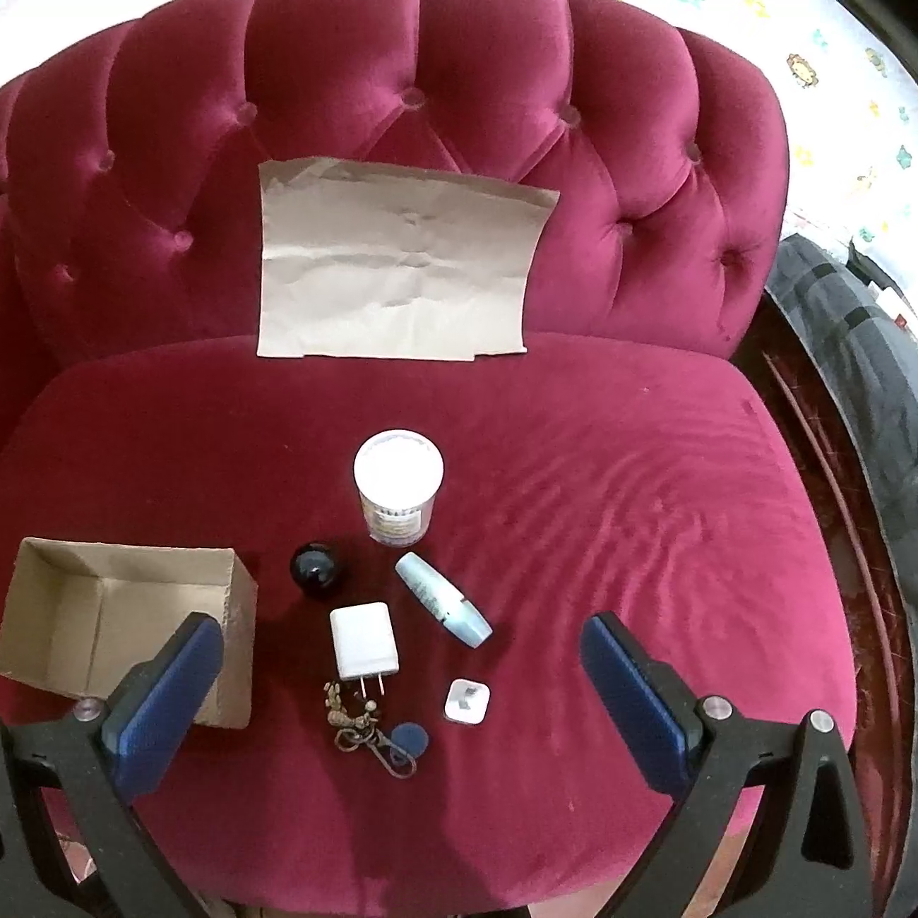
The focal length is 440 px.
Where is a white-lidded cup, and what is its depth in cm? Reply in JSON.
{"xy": [399, 467], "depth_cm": 29.7}
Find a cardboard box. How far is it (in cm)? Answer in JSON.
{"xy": [89, 610], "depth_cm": 29.7}
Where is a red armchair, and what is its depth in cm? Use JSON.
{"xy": [85, 390], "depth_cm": 44.7}
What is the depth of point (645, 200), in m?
0.375
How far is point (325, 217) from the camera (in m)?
0.385
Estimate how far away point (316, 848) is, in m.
0.224
